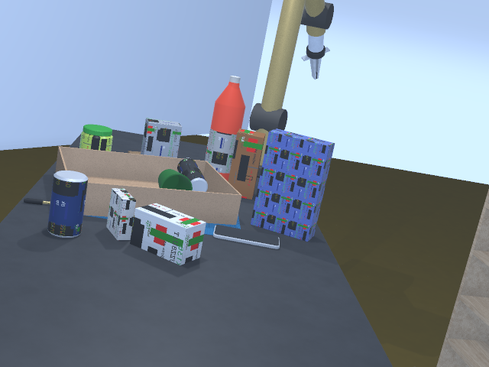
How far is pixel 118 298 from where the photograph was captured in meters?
1.077

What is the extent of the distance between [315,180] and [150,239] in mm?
427

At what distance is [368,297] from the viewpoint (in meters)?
3.104

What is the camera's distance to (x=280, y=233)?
1.558 meters

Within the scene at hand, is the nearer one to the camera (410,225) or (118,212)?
(118,212)

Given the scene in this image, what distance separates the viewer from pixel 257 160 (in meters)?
1.762

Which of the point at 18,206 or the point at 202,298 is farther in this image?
the point at 18,206

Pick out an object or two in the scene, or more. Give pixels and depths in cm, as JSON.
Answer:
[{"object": "bottle", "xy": [225, 127], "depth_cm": 182.2}, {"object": "can", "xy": [67, 203], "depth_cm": 126.1}]

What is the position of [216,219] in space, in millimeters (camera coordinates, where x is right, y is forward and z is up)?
(-66, 1536, -86)

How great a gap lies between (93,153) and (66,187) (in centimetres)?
45.0

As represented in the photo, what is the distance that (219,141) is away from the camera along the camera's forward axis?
1.833 meters

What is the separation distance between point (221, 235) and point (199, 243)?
15.1 cm

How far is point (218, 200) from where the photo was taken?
59.92 inches

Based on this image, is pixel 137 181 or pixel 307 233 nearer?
pixel 307 233

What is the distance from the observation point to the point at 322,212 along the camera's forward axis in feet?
14.335

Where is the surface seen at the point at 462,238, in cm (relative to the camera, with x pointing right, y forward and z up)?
(147.5, 439.6, -37.5)

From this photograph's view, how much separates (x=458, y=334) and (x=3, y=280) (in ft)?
5.953

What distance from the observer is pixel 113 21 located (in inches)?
191.36
